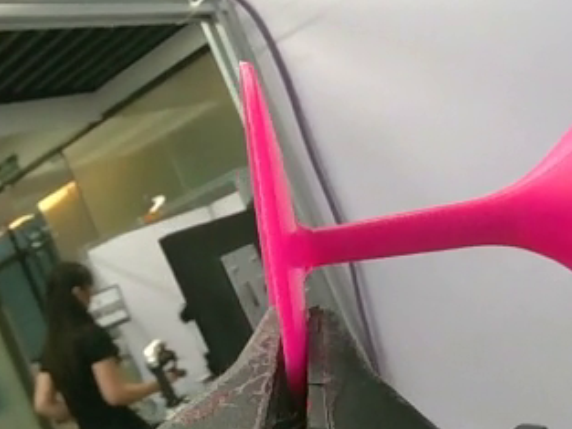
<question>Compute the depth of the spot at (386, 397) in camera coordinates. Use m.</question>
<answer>0.094 m</answer>
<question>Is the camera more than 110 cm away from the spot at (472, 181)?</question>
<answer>no</answer>
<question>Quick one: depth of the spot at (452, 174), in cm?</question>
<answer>74.0 cm</answer>
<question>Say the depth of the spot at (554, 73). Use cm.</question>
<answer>65.4 cm</answer>
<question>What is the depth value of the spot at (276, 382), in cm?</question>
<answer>10.2 cm</answer>
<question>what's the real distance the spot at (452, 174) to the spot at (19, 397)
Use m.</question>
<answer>4.613 m</answer>
